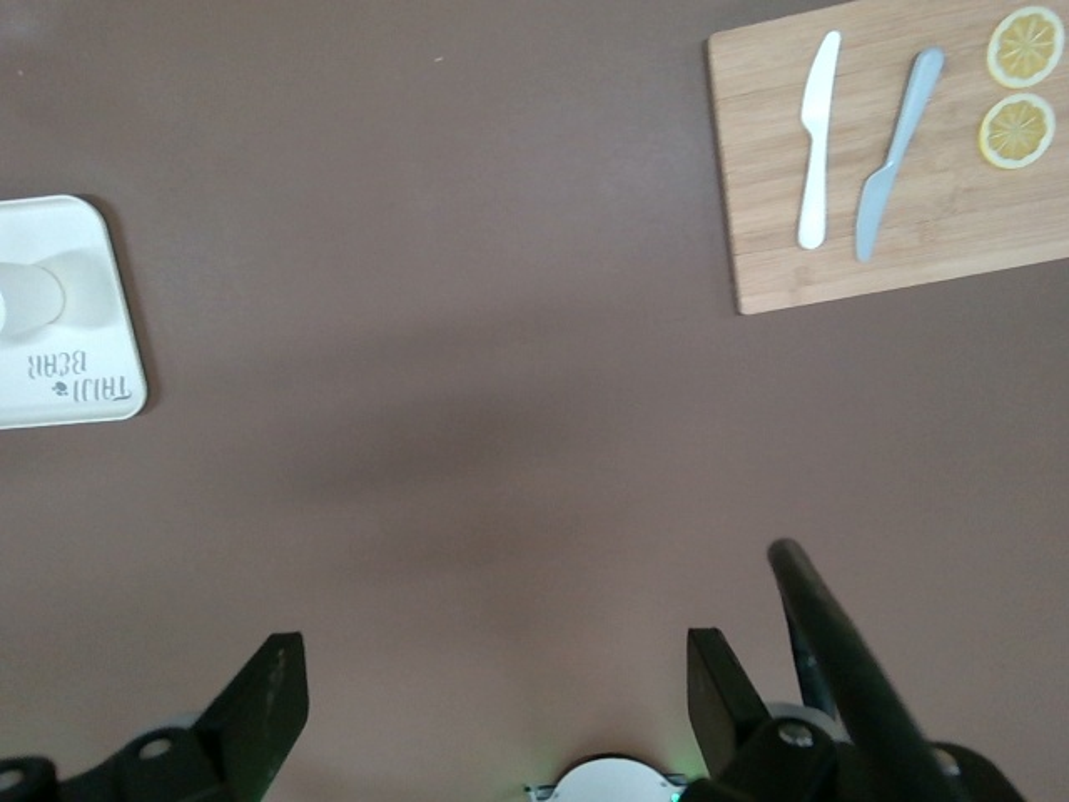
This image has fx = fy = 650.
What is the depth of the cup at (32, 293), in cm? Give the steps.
True size ≈ 6.1 cm
Edges: (32, 266), (32, 328)
Size in pixels = 328 - 266 = 62 px
Distance from the camera = focal length · true size / size in pixels = 650 · 6.1 / 62 = 64.0 cm
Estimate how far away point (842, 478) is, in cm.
63.6
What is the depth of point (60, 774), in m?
0.795
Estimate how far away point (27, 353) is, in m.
0.649
